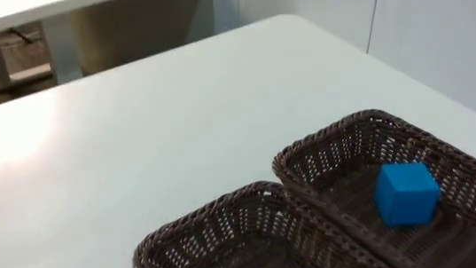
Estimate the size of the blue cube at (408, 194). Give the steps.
Physical size ≈ 7.1 cm
Edge pixels: (375, 194), (439, 194)
Size in pixels = 439 − 375 = 64 px
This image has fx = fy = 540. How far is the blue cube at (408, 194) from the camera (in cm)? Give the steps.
Distance from the camera = focal length × physical size ÷ size in pixels = 540 × 7.1 ÷ 64 = 59.9 cm
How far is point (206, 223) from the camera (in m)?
0.57
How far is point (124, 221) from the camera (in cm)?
64.8
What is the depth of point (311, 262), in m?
0.57
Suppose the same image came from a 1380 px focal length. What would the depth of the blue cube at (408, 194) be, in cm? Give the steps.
Distance from the camera = focal length × physical size ÷ size in pixels = 1380 × 7.1 ÷ 64 = 153.1 cm
